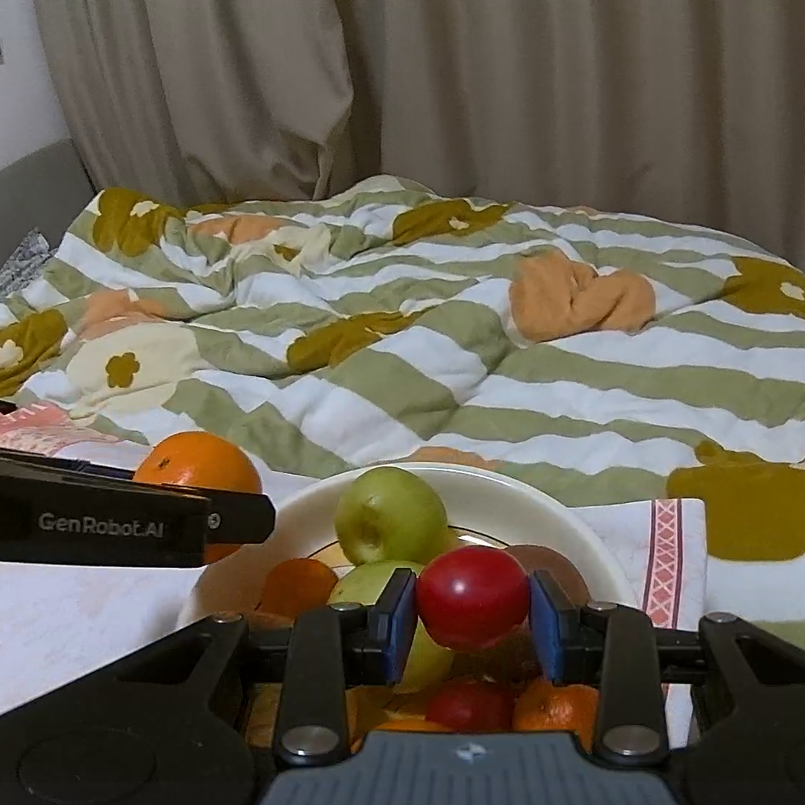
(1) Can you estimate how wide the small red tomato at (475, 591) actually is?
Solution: About 2.8 cm.
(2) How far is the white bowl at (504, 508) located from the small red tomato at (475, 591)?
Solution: It's about 13.5 cm.
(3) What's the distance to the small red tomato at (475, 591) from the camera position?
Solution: About 13.0 cm.
